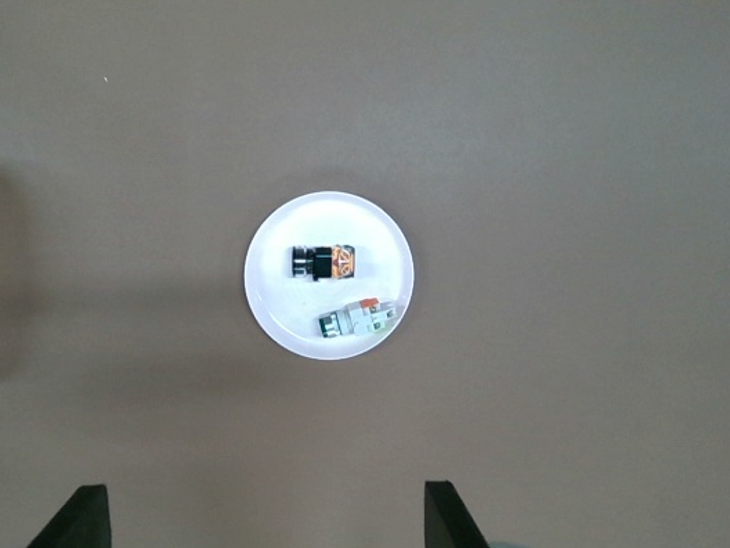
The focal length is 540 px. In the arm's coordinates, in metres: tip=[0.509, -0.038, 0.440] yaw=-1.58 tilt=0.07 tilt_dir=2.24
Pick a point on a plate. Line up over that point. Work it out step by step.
Plate: at (288, 303)
Spot straight below the gripper: (308, 289)
Offset right in the image ≈ -0.024 m
Offset up in the image ≈ -0.016 m
Image right, in the arm's axes = (cos(yaw), sin(yaw)) = (cos(-1.58), sin(-1.58)) = (-0.009, -1.000)
Image up, in the arm's axes = (-sin(yaw), cos(yaw)) = (1.000, -0.009)
Move = offset right × image right + offset up × image up = -0.024 × (-0.009, -1.000) + (-0.016) × (1.000, -0.009) = (-0.016, 0.024) m
Target = tip + move = (0.509, -0.038) + (-0.016, 0.024) = (0.493, -0.014) m
Length of the move = √((-0.016)² + 0.024²) = 0.029 m
Already lined up (within 0.02 m)? 0.029 ≥ 0.02, so no
